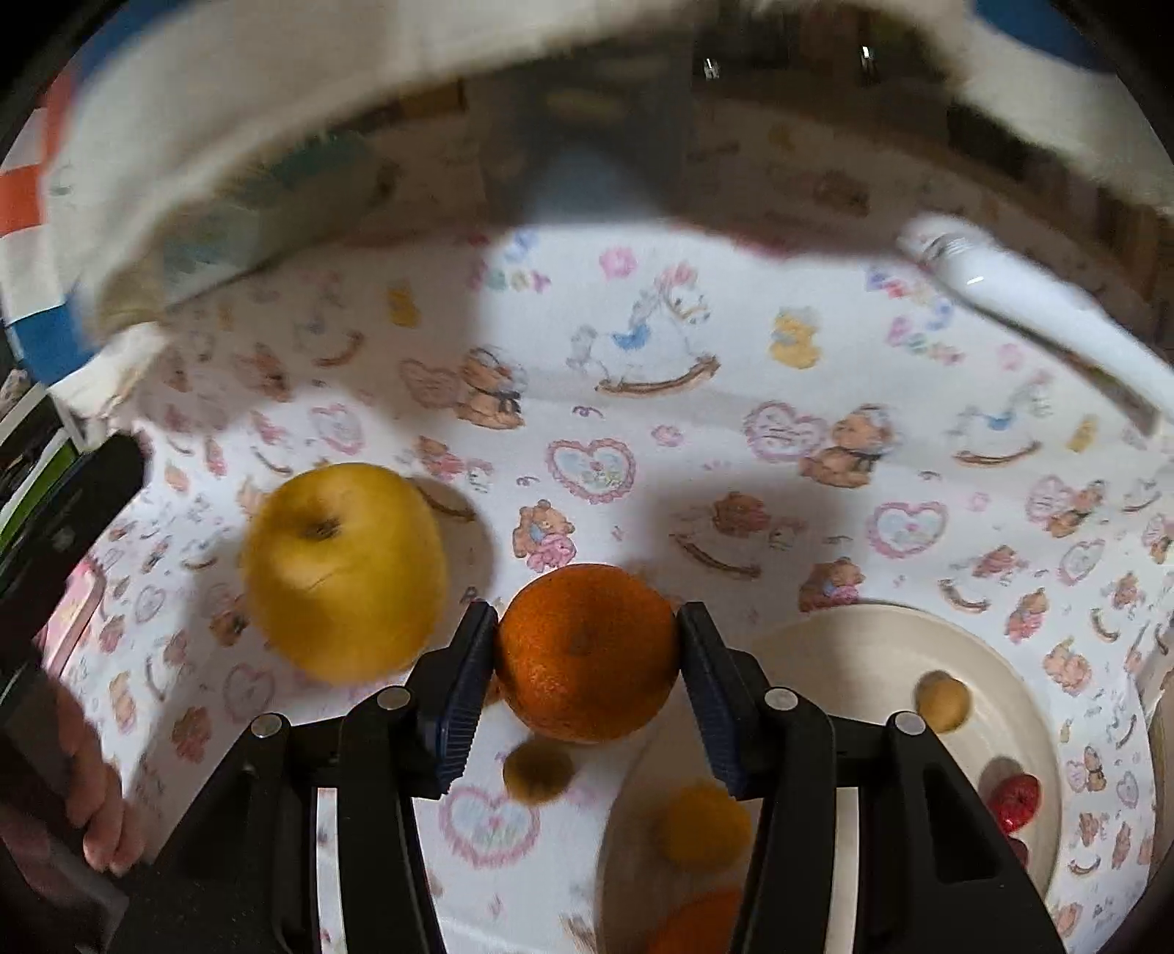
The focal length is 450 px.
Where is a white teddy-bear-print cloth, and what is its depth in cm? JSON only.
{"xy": [660, 455], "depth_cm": 16.2}
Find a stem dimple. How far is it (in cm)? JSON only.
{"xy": [322, 528], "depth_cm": 14.1}
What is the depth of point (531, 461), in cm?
18.3
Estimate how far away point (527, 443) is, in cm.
17.6
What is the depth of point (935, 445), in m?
0.122
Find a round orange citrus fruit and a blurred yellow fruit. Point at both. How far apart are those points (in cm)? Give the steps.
Round orange citrus fruit: pixel (587, 653), depth ~ 9.9 cm
Blurred yellow fruit: pixel (701, 818), depth ~ 10.3 cm
Difference across the image ~ 6.6 cm
Depth difference = 10.3 - 9.9 = 0.4 cm
Straight-line distance = sqrt(difference across the image**2 + depth difference**2) = sqrt(6.6**2 + 0.4**2) = 6.6 cm
